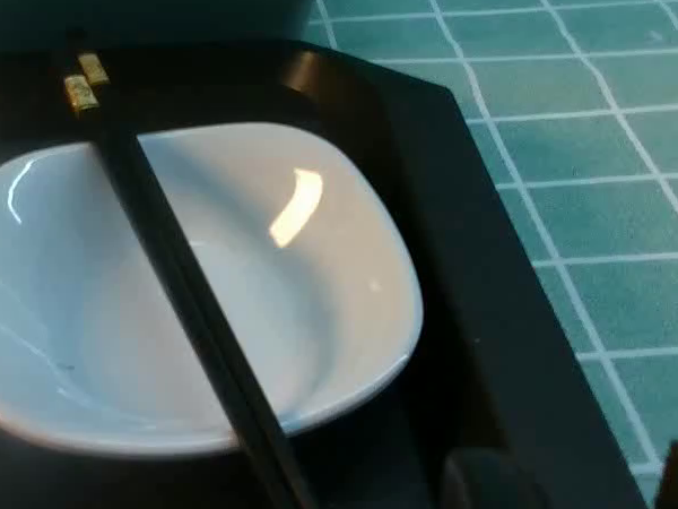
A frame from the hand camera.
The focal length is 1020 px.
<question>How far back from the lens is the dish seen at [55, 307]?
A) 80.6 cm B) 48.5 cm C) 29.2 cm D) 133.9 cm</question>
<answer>C)</answer>
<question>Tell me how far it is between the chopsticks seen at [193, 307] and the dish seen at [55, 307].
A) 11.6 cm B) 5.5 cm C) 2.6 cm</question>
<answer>B)</answer>
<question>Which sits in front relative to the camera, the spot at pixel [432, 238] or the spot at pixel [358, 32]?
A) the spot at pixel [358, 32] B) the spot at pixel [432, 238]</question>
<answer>B)</answer>
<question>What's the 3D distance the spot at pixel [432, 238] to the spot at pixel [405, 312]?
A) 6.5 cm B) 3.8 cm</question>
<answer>B)</answer>
